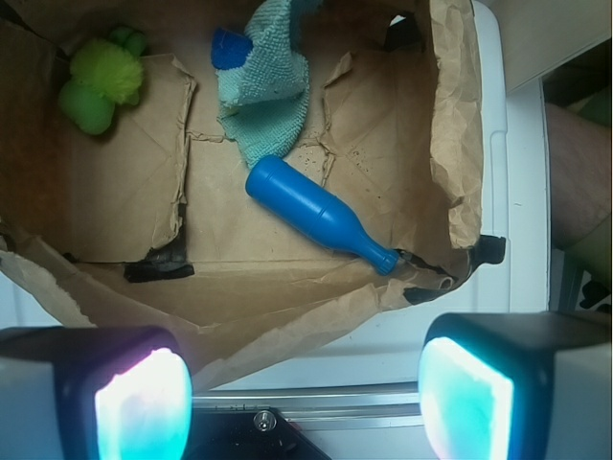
Prompt: Reading this image like a line of Arabic text, which would you reach first, the blue bottle at (x=307, y=206) or the green plush toy? Answer in JSON.
Response: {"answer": "the blue bottle"}

Prompt: Within the frame, could more equal-width items be lined up side by side to the right of the green plush toy than to its left? Answer in JSON.
Response: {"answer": "yes"}

